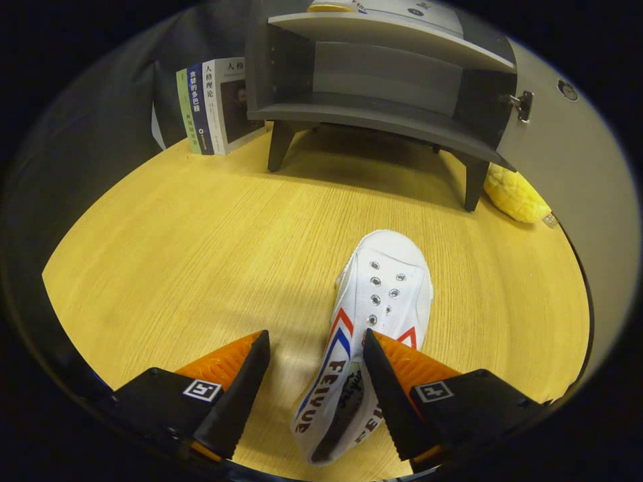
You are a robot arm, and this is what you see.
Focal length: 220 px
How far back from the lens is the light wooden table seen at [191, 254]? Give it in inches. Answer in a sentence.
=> The distance between the lens and the light wooden table seen at [191, 254] is 9.0 in.
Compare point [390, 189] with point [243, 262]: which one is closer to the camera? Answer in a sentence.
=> Comparing how far point [390, 189] and point [243, 262] are from the camera, the nearer is point [243, 262].
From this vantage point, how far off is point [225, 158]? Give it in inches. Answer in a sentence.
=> The z-distance from the camera to point [225, 158] is 14.7 in.
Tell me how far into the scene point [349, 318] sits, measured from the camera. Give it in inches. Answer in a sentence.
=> The distance from the camera to point [349, 318] is 5.7 in.
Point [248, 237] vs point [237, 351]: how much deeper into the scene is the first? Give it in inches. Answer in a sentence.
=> Relative to the camera, point [248, 237] is deeper than point [237, 351] by 5.3 in.
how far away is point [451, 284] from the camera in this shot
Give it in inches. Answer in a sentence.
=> Point [451, 284] appears at a camera distance of 8.1 in.
